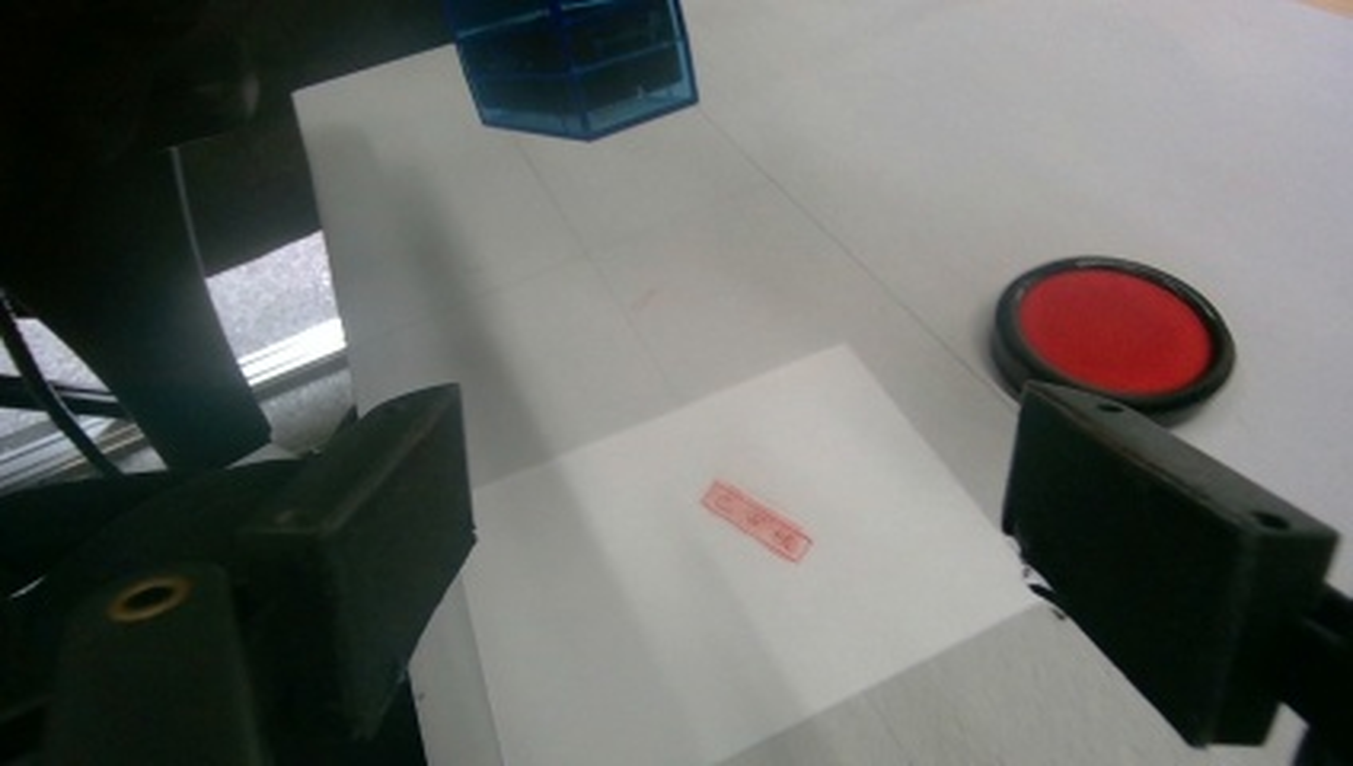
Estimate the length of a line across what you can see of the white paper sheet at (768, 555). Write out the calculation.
True size ≈ 14.6 cm
Endpoints: (486, 669), (954, 482)
Size in pixels = sqrt((954 - 486)^2 + (669 - 482)^2) = 504 px
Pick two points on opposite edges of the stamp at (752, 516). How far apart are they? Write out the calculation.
True size ≈ 3.5 cm
Endpoints: (708, 488), (805, 551)
Size in pixels = sqrt((805 - 708)^2 + (551 - 488)^2) = 116 px
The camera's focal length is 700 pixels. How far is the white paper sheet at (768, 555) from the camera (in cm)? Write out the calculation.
Depth = focal length * true size / size in pixels = 700 * 14.6 / 504 = 20.3 cm
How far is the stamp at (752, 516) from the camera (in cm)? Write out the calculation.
Depth = focal length * true size / size in pixels = 700 * 3.5 / 116 = 21.1 cm
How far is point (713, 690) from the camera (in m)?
0.181
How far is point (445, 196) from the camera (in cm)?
34.1
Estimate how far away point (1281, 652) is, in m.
0.063
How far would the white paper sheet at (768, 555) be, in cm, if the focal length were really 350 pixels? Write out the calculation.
Depth = focal length * true size / size in pixels = 350 * 14.6 / 504 = 10.1 cm
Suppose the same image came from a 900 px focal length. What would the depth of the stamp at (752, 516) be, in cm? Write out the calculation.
Depth = focal length * true size / size in pixels = 900 * 3.5 / 116 = 27.2 cm
